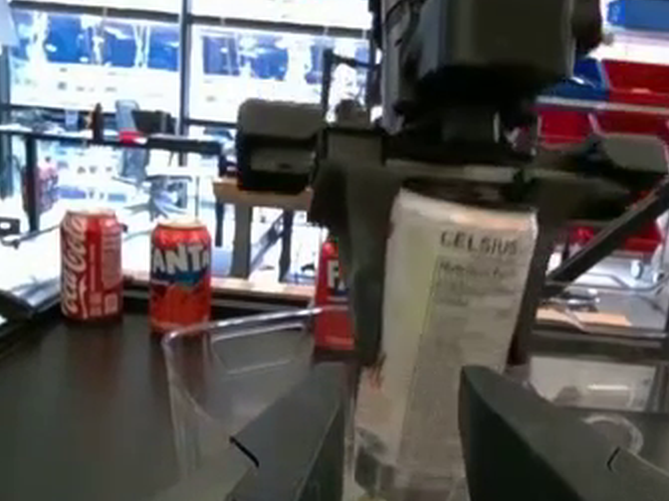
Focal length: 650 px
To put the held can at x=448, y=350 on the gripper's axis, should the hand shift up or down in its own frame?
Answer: down
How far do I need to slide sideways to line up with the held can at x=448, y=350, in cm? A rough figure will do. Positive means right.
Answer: 3
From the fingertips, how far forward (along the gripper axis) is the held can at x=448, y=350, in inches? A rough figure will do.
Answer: 5
